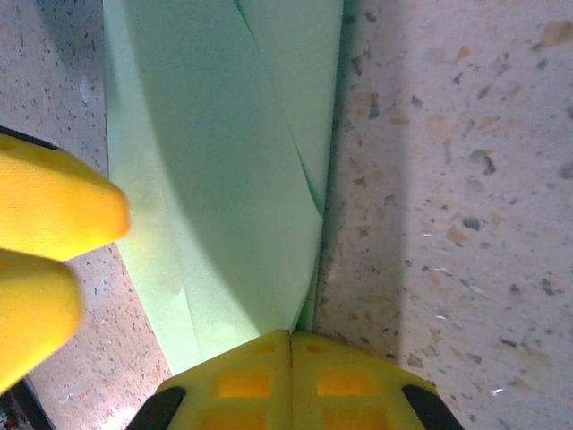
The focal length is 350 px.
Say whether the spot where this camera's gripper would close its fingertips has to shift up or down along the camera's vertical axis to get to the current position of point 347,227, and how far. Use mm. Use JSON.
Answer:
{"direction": "up", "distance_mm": 33}

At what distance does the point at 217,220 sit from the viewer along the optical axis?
10.0 centimetres

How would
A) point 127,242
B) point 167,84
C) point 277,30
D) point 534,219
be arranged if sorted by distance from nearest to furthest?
point 534,219 → point 277,30 → point 167,84 → point 127,242

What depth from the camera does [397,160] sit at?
0.217 ft

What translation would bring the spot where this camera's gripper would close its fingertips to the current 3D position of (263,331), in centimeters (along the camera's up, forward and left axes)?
(0.3, 0.5, 0.8)

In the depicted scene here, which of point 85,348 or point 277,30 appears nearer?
point 277,30

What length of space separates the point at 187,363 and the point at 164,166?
0.074m

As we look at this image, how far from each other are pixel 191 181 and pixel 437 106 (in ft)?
0.233

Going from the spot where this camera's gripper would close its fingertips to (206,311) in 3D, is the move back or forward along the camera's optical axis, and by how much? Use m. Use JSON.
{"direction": "forward", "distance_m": 0.022}

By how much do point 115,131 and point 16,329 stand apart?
3.41 inches

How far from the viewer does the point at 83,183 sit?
0.352 feet

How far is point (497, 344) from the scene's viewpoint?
62 millimetres

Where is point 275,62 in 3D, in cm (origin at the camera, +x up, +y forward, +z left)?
(3.4, 7.7, 0.3)

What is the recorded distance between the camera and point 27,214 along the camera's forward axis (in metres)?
0.105

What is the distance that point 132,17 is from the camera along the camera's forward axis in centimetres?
10.7

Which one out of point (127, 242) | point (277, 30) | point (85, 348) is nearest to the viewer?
point (277, 30)

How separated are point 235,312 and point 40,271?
54 mm

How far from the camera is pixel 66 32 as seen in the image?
0.137 metres

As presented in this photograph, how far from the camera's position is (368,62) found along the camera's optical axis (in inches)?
2.58

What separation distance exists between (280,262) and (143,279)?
7.5 cm

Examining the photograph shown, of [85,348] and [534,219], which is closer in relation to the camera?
[534,219]

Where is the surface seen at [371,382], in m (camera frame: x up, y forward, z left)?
(-0.031, 0.066, -0.016)

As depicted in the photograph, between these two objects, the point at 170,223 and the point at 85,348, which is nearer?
the point at 170,223

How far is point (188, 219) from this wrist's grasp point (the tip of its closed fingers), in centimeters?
5.0

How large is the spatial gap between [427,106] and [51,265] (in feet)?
0.248

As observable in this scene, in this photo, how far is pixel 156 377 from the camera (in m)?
0.152

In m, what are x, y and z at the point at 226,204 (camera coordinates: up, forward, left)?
(0.004, 0.097, 0.017)
